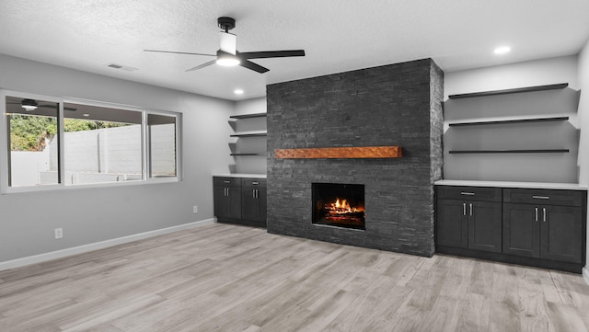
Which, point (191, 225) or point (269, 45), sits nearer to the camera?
point (269, 45)

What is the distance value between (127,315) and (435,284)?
2766 millimetres

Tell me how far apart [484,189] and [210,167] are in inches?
182

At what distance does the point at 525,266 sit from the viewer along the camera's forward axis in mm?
3779

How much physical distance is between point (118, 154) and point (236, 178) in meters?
1.98

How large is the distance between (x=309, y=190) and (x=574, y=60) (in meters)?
3.69

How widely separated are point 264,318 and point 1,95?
12.8 feet

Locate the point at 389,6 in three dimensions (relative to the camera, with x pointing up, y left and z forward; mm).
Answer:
(1311, -784, 2746)

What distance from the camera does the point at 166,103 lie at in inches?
222

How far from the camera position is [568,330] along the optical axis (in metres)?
2.38

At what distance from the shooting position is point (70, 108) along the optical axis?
4516 millimetres

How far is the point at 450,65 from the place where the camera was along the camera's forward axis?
14.3 feet

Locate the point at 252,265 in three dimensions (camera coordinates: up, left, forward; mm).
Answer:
(-1153, 486, 3869)

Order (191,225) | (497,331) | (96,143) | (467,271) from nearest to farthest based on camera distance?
(497,331) → (467,271) → (96,143) → (191,225)

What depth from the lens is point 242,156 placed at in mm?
6891

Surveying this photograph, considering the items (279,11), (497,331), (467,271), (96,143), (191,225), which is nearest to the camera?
(497,331)

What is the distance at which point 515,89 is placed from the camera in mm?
4117

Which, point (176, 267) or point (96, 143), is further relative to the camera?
point (96, 143)

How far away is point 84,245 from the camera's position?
179 inches

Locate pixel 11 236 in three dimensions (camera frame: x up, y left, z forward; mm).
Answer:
(-824, 3292, 3881)

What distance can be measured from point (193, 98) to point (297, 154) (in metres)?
2.43

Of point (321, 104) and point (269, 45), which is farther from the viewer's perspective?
point (321, 104)

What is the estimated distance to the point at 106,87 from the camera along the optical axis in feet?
15.7
